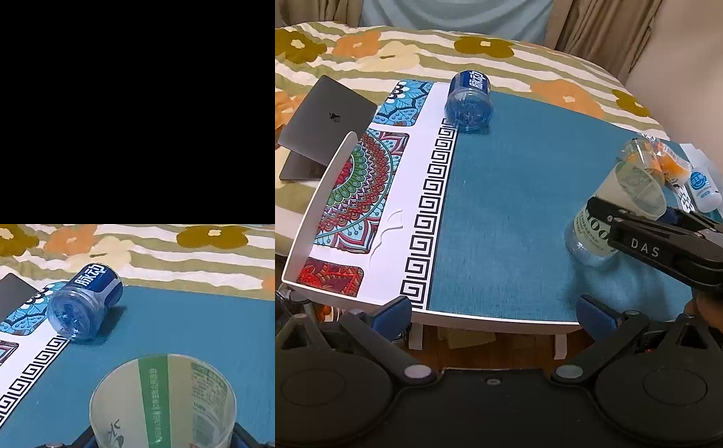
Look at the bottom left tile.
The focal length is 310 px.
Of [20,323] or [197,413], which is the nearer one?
[197,413]

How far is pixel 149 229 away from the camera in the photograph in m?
1.166

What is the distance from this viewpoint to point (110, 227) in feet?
3.983

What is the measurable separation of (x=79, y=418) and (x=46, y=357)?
107 millimetres

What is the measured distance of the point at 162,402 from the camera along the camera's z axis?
14.6 cm

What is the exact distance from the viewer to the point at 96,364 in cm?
32.3

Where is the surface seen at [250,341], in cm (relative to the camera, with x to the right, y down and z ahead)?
(12.1, 0.5, 32.2)

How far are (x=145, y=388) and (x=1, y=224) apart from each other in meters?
1.355

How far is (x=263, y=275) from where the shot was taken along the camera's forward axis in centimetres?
83.1

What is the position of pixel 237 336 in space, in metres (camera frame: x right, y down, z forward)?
(0.109, 0.000, 0.331)

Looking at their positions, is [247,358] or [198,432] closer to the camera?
[198,432]

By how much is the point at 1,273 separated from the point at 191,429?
3.555 ft

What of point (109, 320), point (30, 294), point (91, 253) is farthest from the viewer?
point (91, 253)

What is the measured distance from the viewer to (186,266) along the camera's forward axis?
0.923 m

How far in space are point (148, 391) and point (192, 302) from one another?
27.8 centimetres

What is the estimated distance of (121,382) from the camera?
0.136m

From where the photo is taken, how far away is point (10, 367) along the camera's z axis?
337 mm

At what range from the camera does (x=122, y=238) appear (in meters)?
1.151

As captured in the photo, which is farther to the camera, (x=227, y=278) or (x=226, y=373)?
(x=227, y=278)

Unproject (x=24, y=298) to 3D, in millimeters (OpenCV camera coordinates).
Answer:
(-289, -98, 761)

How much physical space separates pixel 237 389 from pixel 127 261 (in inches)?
31.24

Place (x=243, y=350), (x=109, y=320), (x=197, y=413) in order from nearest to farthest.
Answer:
1. (x=197, y=413)
2. (x=243, y=350)
3. (x=109, y=320)

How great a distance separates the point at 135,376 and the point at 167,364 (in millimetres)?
15
